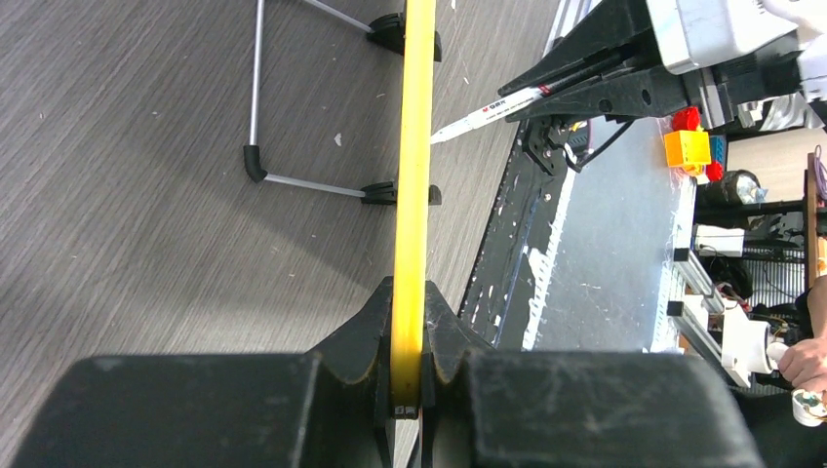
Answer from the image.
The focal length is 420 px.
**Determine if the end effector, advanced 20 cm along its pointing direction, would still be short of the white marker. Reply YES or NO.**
NO

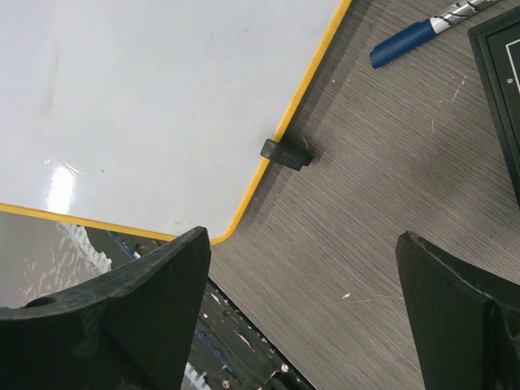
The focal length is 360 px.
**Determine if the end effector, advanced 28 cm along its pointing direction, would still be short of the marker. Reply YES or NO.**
NO

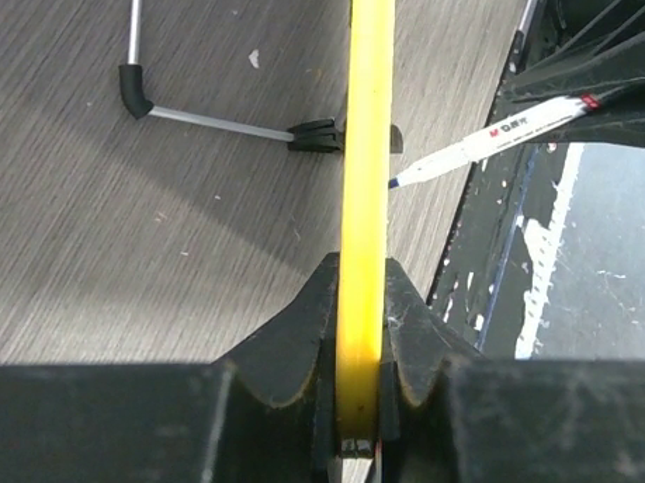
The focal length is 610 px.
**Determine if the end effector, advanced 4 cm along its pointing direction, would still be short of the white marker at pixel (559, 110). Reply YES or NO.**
YES

